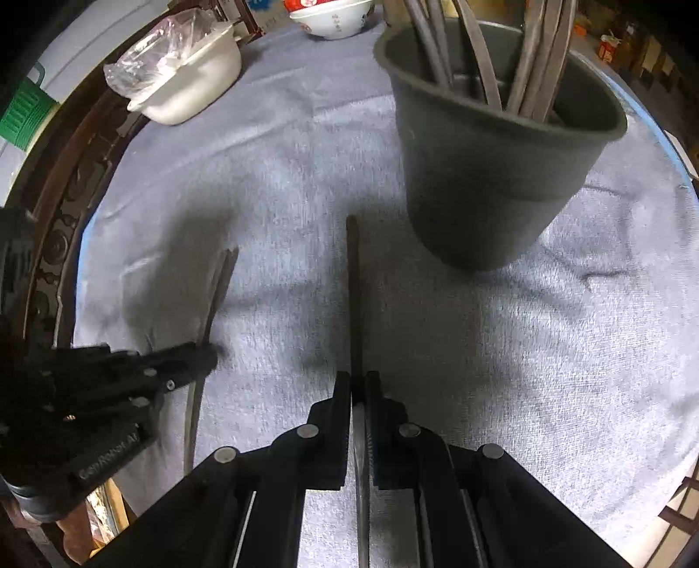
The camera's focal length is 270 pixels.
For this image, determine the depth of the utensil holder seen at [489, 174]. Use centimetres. From the lens, the utensil holder seen at [489, 174] is about 5.8 cm away.
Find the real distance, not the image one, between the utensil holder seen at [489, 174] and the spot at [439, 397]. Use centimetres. The vector from the utensil holder seen at [489, 174] to the spot at [439, 397] has a length of 10.2 cm.
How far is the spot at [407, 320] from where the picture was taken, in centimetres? Relative to the camera, the spot at [407, 320] sits at a depth of 13.3 cm.
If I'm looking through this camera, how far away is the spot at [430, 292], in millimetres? Seen from the camera, the spot at [430, 292] lies at a depth of 133 mm.
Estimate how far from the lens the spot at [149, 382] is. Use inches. Looking through the camera, the spot at [149, 382] is about 3.9 in away.
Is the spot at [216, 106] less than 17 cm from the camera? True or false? False
